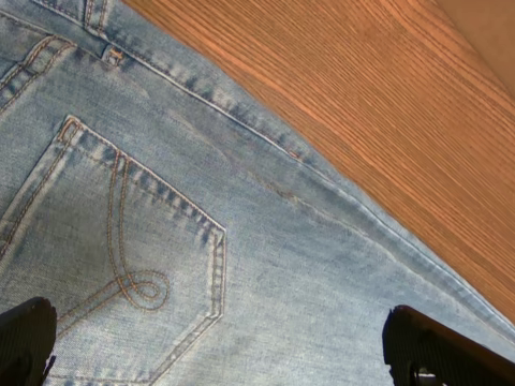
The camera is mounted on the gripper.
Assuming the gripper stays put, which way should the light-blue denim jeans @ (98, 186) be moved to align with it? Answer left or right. Right.
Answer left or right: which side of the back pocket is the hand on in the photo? Right.
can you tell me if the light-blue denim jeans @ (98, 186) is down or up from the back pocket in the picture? Up.
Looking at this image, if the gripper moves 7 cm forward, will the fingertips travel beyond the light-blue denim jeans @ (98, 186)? Nope.
